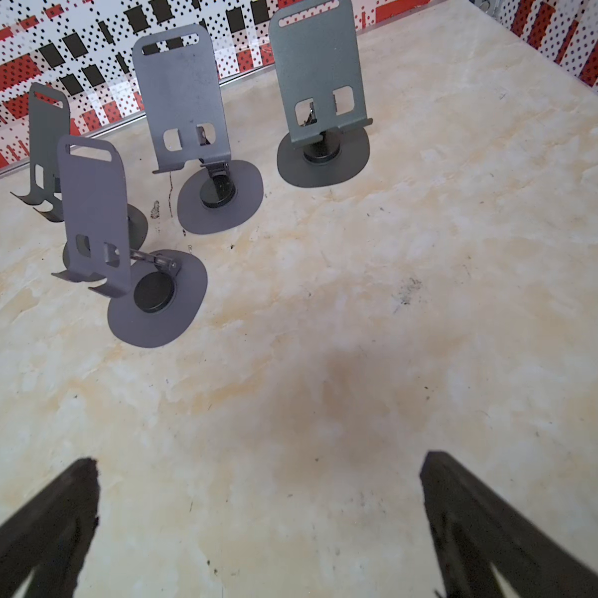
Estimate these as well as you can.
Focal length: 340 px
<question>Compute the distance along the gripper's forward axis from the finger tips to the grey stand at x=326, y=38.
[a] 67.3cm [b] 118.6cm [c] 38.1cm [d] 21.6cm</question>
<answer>d</answer>
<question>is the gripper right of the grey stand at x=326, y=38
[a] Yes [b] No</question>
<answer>b</answer>
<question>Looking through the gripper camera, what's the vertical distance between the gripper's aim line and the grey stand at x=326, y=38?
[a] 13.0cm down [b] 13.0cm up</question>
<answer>b</answer>
